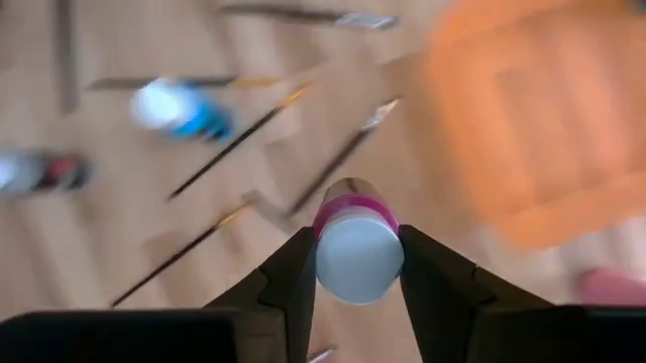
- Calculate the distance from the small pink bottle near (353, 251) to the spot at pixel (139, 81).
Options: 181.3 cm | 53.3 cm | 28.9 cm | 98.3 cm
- 28.9 cm
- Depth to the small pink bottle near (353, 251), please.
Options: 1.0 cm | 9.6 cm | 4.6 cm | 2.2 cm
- 9.6 cm
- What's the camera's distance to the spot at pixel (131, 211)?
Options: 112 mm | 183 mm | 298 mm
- 298 mm
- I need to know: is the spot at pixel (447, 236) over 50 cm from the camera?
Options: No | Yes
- No
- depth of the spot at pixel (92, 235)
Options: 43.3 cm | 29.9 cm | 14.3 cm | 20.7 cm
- 29.9 cm
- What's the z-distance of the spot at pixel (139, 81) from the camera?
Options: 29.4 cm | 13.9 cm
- 29.4 cm
